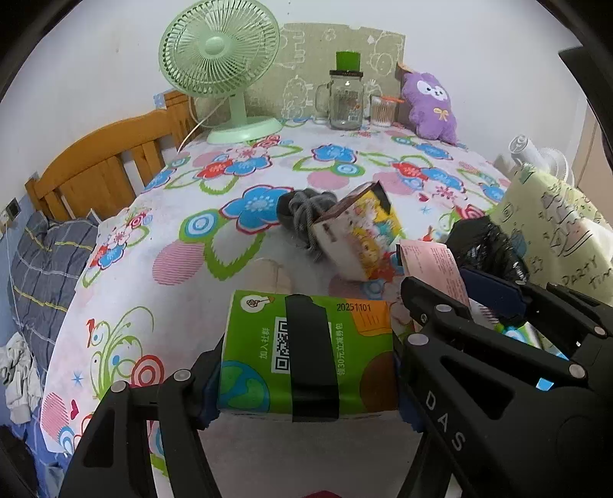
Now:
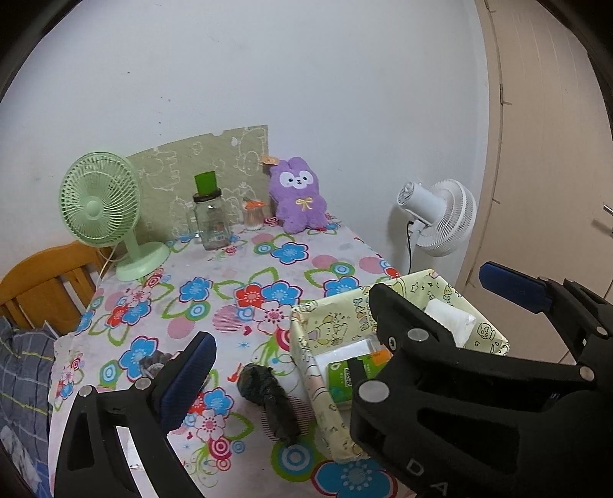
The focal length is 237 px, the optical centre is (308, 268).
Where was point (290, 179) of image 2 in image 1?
[428, 88]
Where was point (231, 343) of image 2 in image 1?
[410, 204]
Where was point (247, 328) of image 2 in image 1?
[422, 196]
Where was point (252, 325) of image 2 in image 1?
[426, 194]
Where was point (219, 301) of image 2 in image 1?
[374, 166]
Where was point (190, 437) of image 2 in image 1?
hidden
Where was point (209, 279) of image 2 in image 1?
[350, 148]
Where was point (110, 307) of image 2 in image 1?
[201, 163]
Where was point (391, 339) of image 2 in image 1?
on the gripper
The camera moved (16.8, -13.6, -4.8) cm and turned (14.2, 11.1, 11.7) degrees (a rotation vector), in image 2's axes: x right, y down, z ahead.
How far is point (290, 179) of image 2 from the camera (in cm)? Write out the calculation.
Same point in image 1: (428, 88)
Lens distortion: too large to triangulate
Estimated depth ≈ 59.5 cm
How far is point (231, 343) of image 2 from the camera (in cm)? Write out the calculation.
Same point in image 1: (410, 204)
Lens distortion: too large to triangulate
Estimated depth ≈ 32.5 cm
